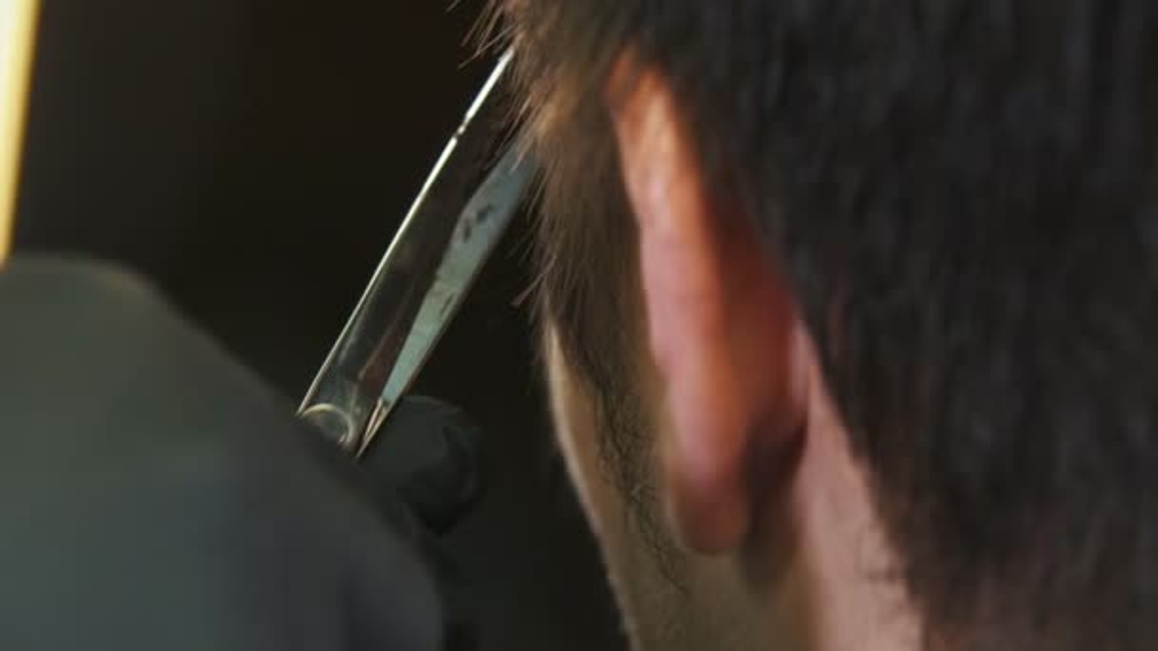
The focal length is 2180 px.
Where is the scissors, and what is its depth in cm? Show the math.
Position in the image: (421, 276)
Opposite edges: (334, 440), (509, 52)
Size in pixels = √((509 - 334)² + (440 - 52)²) = 426 px
Actual size ≈ 6.3 cm
Distance = focal length · actual size / size in pixels = 2180 · 6.3 / 426 = 32.2 cm
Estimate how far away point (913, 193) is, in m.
0.191
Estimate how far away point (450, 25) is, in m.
0.411
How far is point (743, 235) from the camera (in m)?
0.202
